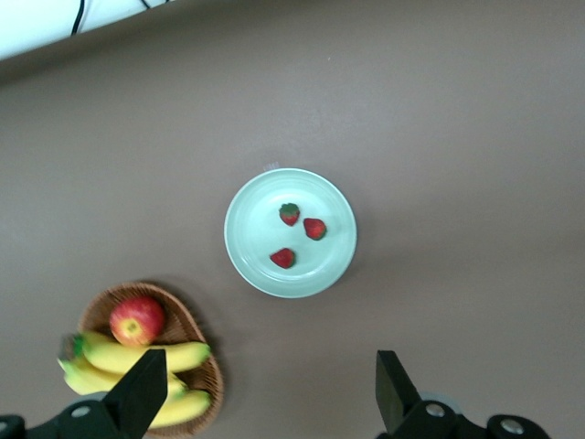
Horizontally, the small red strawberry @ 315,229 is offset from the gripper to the right.
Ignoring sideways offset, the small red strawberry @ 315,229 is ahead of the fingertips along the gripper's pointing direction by 36.3 centimeters.
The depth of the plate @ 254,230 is 54.9 centimeters.
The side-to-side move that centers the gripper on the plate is 5.3 centimeters to the left.
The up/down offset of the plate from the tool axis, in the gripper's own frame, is 1.7 centimeters up.
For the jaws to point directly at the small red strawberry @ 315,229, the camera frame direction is up.
